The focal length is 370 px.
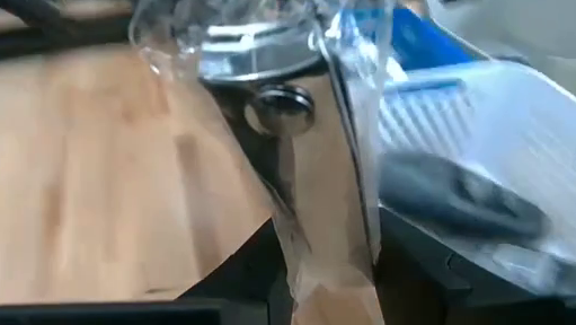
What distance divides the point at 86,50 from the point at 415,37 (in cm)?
40.2

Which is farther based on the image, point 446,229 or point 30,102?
point 30,102

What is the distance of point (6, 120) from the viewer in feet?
1.21

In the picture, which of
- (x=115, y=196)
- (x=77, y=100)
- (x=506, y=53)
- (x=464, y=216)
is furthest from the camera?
(x=506, y=53)

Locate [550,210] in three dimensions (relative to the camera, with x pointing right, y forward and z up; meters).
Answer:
(0.174, 0.234, -0.032)

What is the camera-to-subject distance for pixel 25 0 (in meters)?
0.42

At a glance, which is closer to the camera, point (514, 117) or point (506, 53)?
point (514, 117)

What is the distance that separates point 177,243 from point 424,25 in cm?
30.7

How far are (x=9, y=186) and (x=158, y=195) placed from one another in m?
0.12

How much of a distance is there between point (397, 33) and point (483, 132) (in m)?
0.19

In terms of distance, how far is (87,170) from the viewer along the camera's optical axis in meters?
0.31

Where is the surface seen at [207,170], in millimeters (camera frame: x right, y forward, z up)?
(-66, 305, -7)

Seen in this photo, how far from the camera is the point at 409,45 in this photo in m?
0.39

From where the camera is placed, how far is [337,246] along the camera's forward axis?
83 mm

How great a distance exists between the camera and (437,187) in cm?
22.3

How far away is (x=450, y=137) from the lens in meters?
0.27

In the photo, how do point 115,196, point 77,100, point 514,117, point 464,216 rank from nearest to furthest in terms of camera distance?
1. point 464,216
2. point 514,117
3. point 115,196
4. point 77,100

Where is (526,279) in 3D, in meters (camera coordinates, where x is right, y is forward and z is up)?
(0.123, 0.183, -0.060)

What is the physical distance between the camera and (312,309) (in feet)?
0.71

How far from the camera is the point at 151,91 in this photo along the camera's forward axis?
0.40 meters

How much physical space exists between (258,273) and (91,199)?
0.27 m

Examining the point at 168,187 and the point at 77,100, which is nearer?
the point at 168,187

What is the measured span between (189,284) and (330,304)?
3.47 inches
